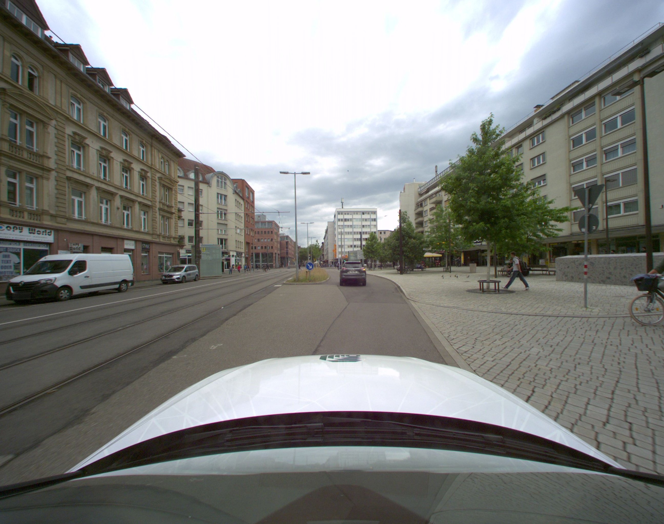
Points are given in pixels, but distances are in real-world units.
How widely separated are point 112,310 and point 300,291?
746 cm

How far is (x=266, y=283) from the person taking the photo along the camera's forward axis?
2004 centimetres

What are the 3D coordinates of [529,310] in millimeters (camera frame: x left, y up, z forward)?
(-5647, -1449, 7288)

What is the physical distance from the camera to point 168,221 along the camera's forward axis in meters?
29.4

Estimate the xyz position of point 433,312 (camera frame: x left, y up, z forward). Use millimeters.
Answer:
(-2900, -1547, 7462)

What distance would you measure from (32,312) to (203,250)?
25.7 metres

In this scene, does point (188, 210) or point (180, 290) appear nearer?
point (180, 290)

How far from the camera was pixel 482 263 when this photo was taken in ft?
145

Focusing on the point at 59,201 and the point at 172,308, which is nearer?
the point at 172,308

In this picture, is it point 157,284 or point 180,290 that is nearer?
point 180,290

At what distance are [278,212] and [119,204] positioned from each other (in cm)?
1428

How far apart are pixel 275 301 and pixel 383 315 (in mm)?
4830

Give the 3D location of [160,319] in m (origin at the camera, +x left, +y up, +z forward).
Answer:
(4.98, -1.65, 7.02)

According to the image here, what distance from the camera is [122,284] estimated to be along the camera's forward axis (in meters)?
15.9

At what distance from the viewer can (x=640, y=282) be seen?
5.74 m

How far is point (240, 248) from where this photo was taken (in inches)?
2211

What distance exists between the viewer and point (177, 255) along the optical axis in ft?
87.5

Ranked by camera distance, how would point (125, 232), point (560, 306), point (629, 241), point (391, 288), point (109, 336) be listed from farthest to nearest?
point (629, 241), point (125, 232), point (391, 288), point (560, 306), point (109, 336)

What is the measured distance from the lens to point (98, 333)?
5644mm

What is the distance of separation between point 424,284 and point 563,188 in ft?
88.0

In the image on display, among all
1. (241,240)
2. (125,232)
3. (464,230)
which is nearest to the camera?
(464,230)

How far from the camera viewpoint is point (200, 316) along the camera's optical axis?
7.25 m

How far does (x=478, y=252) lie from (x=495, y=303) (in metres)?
41.6
